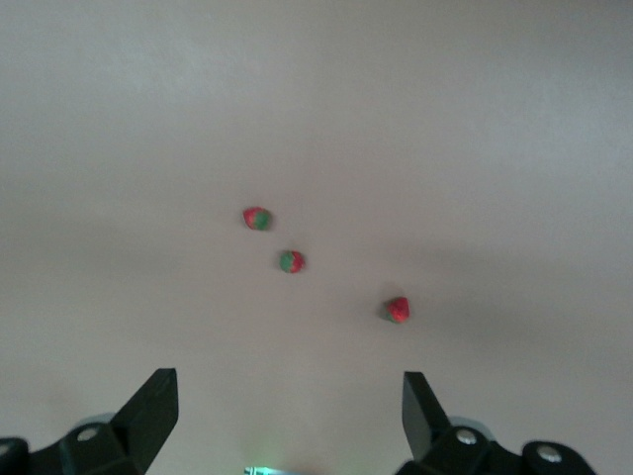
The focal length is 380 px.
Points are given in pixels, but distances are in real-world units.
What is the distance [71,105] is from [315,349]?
1.595 feet

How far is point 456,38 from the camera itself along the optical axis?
19.04 inches

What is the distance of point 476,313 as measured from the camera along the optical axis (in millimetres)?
577

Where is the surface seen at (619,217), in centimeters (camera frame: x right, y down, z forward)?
(42.8, -3.1, 53.9)

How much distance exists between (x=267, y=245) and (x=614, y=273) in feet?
1.68

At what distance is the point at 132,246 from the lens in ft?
1.82

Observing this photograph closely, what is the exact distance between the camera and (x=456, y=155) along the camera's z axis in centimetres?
52.0

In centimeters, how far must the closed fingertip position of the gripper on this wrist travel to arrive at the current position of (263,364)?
46.5

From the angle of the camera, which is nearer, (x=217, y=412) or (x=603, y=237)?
(x=603, y=237)

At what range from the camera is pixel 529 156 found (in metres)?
0.52

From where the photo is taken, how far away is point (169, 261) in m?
0.56

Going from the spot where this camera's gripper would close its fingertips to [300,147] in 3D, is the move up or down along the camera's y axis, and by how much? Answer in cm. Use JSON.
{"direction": "up", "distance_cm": 18.3}

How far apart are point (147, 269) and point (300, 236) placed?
0.761ft

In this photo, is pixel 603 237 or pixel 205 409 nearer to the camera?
pixel 603 237

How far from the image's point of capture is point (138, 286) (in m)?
0.57

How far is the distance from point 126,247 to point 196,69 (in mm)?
270

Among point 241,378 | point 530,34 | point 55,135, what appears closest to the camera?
point 530,34

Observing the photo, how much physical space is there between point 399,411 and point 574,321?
1.002 ft

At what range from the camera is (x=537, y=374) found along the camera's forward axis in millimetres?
603

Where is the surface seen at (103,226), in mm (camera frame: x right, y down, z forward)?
(-311, -19, 548)

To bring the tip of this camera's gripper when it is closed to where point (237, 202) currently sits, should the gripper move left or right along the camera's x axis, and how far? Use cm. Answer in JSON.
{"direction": "left", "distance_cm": 10.3}

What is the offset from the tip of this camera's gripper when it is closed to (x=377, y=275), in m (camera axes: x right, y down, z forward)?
(0.096, -0.006, 0.400)

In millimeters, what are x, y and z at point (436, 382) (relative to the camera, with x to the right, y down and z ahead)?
(188, 229, 608)

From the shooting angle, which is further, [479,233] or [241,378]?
[241,378]

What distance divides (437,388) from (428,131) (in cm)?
39.9

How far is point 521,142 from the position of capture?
1.689ft

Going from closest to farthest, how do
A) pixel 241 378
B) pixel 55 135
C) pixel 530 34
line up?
pixel 530 34 → pixel 55 135 → pixel 241 378
